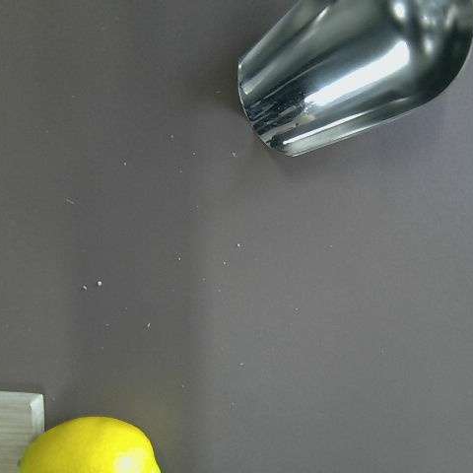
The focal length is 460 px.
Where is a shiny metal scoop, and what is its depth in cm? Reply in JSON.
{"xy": [356, 69], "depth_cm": 28.6}
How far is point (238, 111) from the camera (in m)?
0.315
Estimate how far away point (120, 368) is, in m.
0.335
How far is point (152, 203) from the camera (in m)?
0.322
